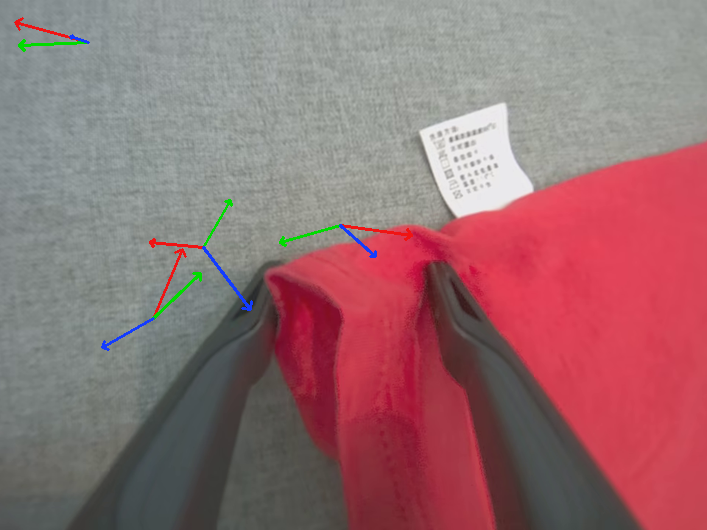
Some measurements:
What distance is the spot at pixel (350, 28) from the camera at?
Approximately 10.7 centimetres
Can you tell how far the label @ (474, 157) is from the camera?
Approximately 10.9 centimetres
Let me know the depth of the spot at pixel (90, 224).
Approximately 8.7 centimetres
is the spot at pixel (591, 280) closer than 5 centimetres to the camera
No
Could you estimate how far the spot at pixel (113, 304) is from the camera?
Approximately 8.6 centimetres
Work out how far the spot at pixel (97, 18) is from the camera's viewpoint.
Approximately 9.3 centimetres
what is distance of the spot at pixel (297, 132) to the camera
Approximately 9.9 centimetres
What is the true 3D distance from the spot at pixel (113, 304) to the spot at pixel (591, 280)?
Approximately 13.3 centimetres
